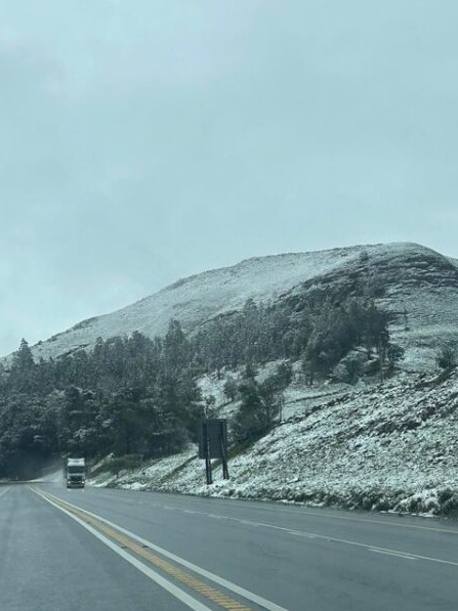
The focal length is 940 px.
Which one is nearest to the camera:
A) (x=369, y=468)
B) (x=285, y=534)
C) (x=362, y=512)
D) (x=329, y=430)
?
(x=285, y=534)

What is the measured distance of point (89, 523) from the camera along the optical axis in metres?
28.9

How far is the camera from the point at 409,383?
6934 centimetres

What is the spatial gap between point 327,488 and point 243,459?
96.6 ft

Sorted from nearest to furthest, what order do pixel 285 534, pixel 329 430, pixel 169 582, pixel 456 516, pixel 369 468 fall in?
pixel 169 582 → pixel 285 534 → pixel 456 516 → pixel 369 468 → pixel 329 430

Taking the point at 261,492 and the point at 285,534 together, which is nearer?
the point at 285,534

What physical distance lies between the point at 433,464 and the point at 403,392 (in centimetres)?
2546

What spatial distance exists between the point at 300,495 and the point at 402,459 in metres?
5.28

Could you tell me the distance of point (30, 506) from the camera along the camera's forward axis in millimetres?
44149

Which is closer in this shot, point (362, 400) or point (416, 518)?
point (416, 518)

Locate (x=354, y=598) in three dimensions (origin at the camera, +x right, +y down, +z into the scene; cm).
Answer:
(160, 375, 1205)

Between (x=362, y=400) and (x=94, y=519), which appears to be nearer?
(x=94, y=519)

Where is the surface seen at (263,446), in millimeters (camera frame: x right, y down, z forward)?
(2749, 11150, 74168)

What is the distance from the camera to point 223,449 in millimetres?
68398

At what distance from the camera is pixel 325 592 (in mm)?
12703

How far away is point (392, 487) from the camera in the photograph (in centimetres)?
3827

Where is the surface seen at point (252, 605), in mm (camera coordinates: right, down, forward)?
(293, 3716, 11671)

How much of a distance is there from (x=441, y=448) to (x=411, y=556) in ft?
91.9

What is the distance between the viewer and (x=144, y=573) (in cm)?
1526

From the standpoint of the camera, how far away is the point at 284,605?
11649 millimetres

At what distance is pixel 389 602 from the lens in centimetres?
1162

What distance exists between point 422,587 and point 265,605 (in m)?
2.52

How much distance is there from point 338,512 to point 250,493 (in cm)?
1944
